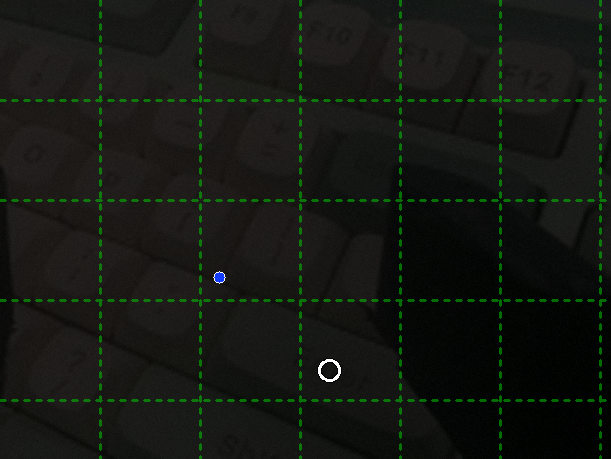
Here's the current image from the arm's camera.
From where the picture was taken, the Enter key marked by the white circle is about 126 mm away.
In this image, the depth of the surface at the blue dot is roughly 141 mm.
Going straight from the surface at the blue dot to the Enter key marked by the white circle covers 28 mm.
